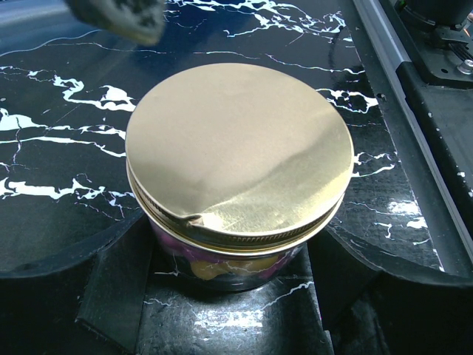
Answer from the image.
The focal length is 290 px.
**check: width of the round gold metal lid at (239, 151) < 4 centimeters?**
no

